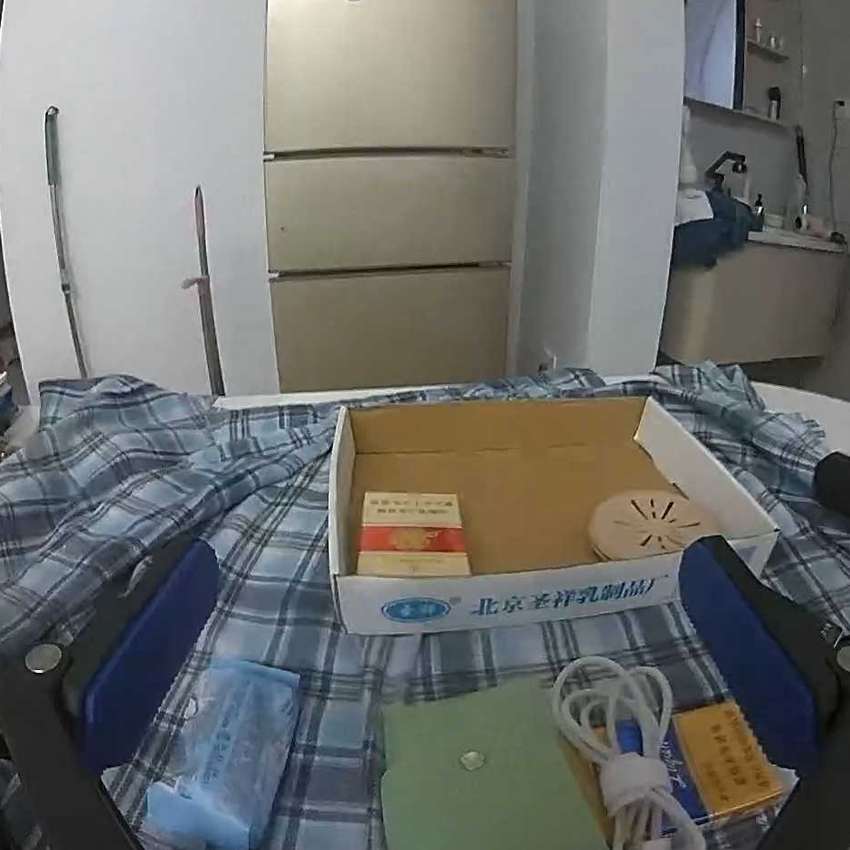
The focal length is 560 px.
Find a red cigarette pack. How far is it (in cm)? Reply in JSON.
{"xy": [412, 533], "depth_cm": 29.0}
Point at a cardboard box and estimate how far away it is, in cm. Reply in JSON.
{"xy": [704, 474], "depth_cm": 34.3}
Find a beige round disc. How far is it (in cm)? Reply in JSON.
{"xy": [646, 525], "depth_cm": 31.4}
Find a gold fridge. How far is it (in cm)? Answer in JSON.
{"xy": [392, 112], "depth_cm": 102.9}
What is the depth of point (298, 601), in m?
0.267
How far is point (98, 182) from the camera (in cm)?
132.6
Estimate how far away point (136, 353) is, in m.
1.547
